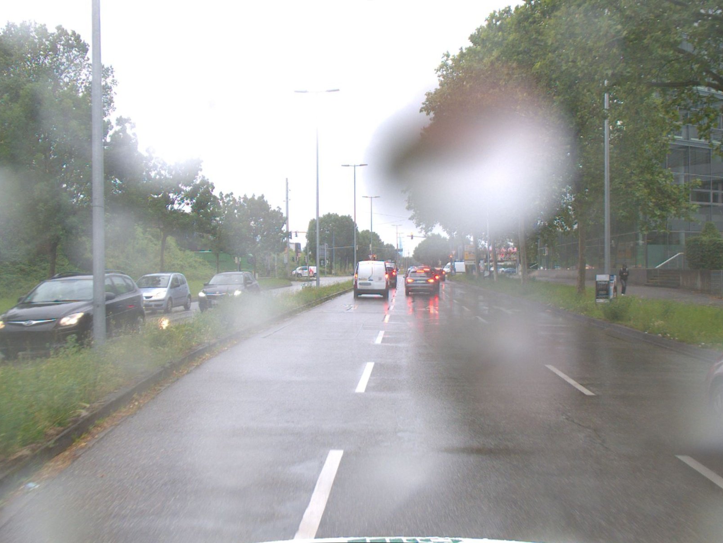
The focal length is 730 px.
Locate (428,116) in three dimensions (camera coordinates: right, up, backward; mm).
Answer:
(4223, 9389, -46224)

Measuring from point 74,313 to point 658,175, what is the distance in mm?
22158

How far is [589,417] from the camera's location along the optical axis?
7709mm

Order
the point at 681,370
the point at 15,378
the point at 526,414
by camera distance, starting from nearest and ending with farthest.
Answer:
the point at 15,378, the point at 526,414, the point at 681,370

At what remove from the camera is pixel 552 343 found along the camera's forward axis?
15185 millimetres

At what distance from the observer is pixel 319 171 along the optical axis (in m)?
37.9

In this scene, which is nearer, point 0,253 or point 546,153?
point 546,153

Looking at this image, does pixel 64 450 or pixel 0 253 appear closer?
pixel 64 450

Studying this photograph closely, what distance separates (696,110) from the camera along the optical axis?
61.3 feet

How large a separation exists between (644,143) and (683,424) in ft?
87.5

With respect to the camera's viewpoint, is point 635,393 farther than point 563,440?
Yes

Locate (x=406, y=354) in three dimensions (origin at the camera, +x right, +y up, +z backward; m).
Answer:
(0.82, -1.43, -13.32)

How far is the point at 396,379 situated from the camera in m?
10.4

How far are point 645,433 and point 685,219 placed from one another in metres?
23.2

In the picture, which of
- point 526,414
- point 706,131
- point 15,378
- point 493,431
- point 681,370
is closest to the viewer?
point 15,378

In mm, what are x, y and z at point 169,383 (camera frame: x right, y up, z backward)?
(-2633, -1454, -10042)

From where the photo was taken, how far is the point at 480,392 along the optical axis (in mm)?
9253

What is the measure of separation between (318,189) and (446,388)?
2899cm

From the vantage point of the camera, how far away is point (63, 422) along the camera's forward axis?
6.42 metres

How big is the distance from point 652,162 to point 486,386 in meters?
21.4

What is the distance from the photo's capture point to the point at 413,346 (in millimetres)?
14527

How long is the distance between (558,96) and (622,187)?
40.2 ft

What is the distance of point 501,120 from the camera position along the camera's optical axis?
2969 cm
